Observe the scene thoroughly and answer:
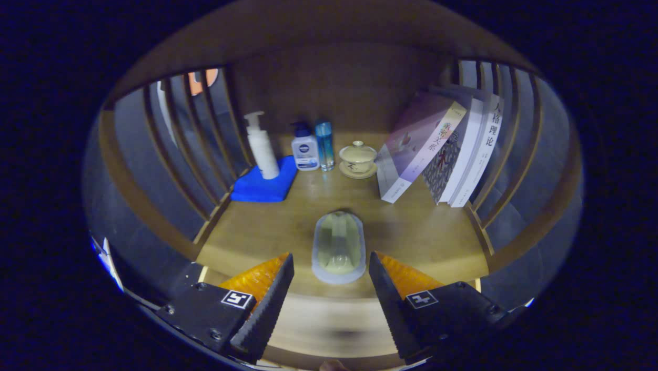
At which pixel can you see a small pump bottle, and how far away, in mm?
(305, 149), 377 mm

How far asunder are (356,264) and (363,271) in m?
0.017

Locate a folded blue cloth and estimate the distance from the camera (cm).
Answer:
(265, 186), 35.1 cm

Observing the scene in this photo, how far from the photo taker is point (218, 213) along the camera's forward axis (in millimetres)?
305

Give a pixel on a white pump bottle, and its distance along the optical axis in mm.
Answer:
(261,147), 341 mm

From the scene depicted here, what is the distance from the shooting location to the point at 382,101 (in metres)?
0.309

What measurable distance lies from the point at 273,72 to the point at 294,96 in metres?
0.086

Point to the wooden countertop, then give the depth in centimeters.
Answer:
[423, 234], 24.3 centimeters

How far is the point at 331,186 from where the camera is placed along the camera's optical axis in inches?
14.51

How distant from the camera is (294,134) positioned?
0.394 meters

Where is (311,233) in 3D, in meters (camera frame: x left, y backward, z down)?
(0.030, -0.273, 0.091)

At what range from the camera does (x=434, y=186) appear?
0.308 metres

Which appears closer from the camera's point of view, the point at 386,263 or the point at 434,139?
the point at 386,263

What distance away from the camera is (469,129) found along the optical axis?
0.569 ft

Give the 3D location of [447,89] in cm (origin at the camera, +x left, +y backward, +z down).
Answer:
(-20.5, -18.9, -19.5)

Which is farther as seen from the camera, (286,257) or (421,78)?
(421,78)

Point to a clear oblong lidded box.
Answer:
[338,248]

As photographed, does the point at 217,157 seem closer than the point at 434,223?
No

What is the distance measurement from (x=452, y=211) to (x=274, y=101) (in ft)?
1.548

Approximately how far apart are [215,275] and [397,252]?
34.6cm

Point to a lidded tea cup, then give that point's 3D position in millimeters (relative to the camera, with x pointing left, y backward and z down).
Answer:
(357,158), at (-58, -340, -64)

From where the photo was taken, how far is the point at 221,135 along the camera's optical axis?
12.13 inches

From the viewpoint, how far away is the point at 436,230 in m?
0.244
